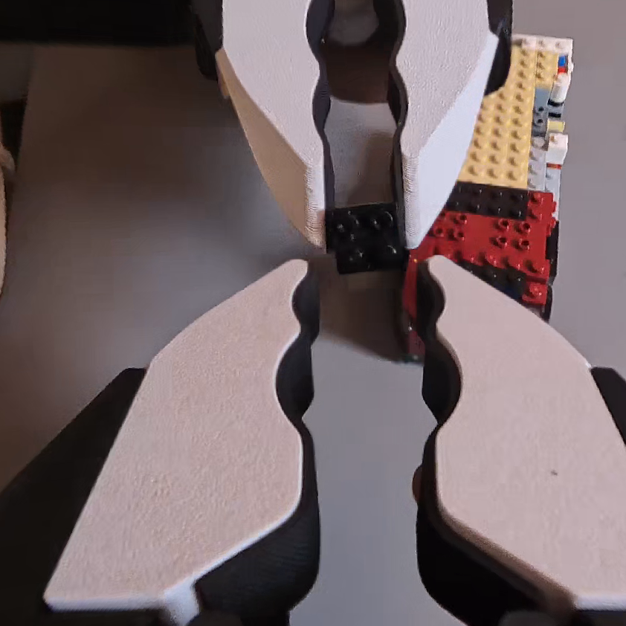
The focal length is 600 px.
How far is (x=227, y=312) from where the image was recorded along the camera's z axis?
4.32 inches

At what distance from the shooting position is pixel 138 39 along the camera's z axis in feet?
1.101

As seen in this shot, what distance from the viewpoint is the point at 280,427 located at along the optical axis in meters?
0.084

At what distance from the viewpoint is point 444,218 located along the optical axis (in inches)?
8.74

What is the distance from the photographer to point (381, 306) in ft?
0.785

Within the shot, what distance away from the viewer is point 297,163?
0.142 metres

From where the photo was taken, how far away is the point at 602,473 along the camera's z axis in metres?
0.073

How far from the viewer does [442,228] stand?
21.7cm

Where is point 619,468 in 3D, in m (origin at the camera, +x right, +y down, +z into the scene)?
(0.040, 0.020, 0.074)

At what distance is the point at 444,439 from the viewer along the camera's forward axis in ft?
0.264
